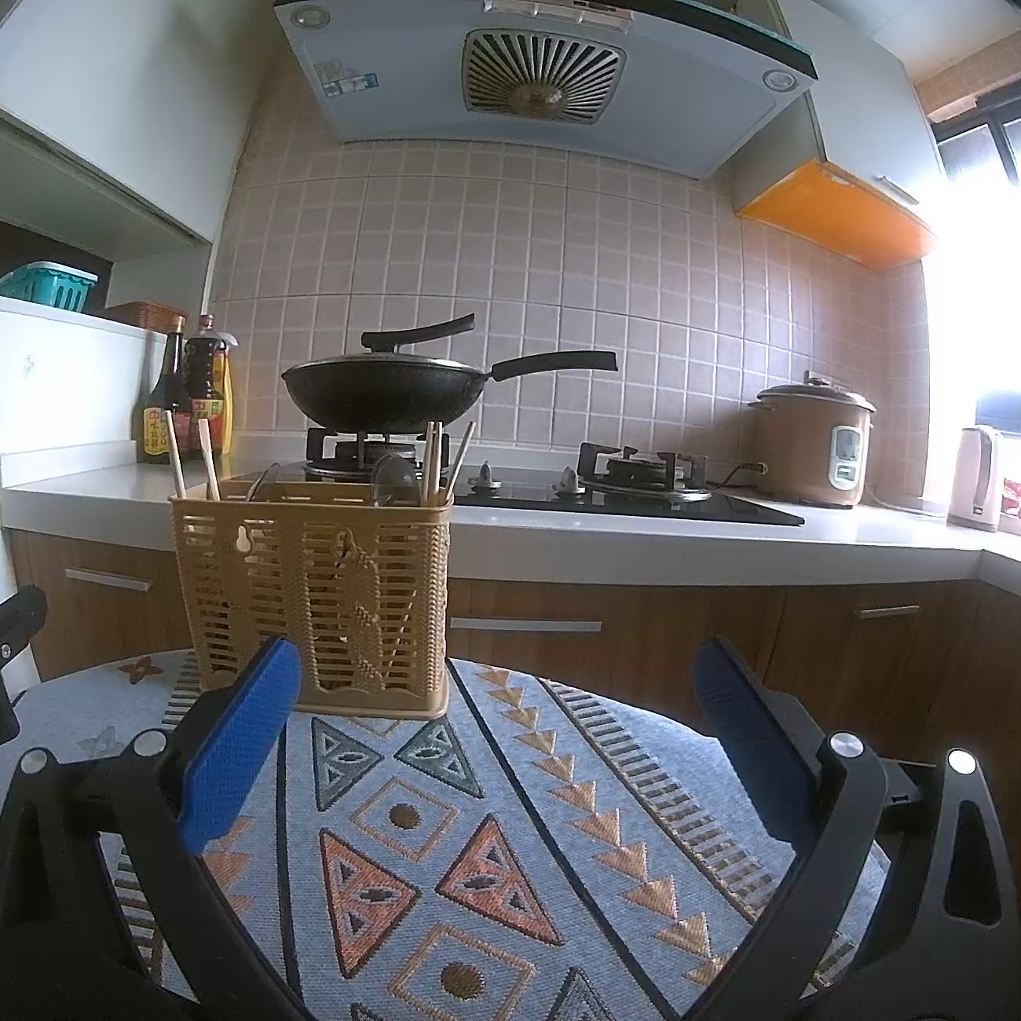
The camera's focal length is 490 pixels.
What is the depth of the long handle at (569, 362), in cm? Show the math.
Real size ≈ 17.0 cm
Endpoints: (490, 369), (616, 359)
Size in the image = sqrt((616 - 490)^2 + (369 - 359)^2) = 126 px
Depth = focal length * real size / size in the image = 490 * 17.0 / 126 = 66.1 cm
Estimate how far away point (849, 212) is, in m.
0.731
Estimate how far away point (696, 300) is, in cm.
96.8
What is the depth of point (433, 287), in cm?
93.3
